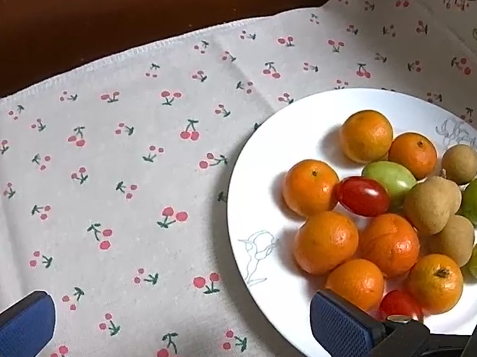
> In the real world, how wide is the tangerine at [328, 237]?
35 millimeters
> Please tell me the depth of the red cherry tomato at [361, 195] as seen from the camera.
213 millimeters
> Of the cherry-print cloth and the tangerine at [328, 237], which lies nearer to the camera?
The tangerine
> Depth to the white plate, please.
268 millimeters
